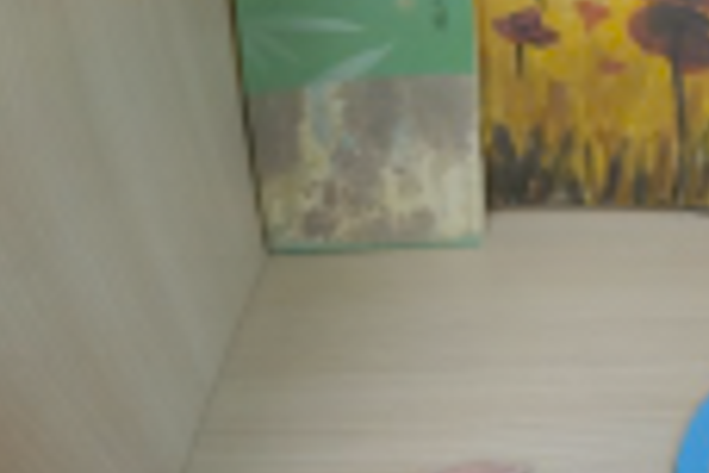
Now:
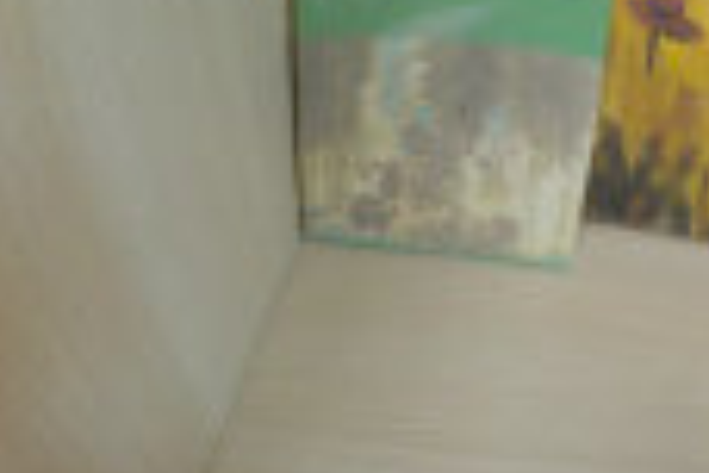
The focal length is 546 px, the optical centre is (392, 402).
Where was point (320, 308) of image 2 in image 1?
[285, 297]
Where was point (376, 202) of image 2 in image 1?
[321, 214]
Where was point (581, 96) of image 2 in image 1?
[462, 104]
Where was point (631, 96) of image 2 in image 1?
[510, 99]
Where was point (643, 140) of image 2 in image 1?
[527, 132]
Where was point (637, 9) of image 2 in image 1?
[502, 29]
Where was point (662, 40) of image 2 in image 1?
[526, 48]
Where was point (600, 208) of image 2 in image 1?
[504, 195]
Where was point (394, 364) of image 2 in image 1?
[345, 324]
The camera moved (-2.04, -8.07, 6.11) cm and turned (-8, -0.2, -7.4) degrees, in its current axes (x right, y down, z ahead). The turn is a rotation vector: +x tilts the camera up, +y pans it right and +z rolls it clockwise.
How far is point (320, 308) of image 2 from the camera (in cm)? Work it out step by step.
Match in image 1: (285, 297)
Lens distortion: small
Without the rotation = (285, 297) rotated by (8, 0.2, 7.4) degrees = (303, 202)
Parallax in y = 202 − 308 = -106 px
Pixels from centre = 202 − 402 = -200 px
Depth = (focal length × move down − pixels from centre × move ahead) / parallax = (546 × (-8.07) − (-200) × 6.11) / (-106) = (-4406.22 − (-1222)) / (-106) = -3184.22 / (-106) = 30.0 cm
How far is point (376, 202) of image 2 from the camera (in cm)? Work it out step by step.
Match in image 1: (321, 214)
Lens distortion: too large to triangulate
Depth ≈ 29.9 cm
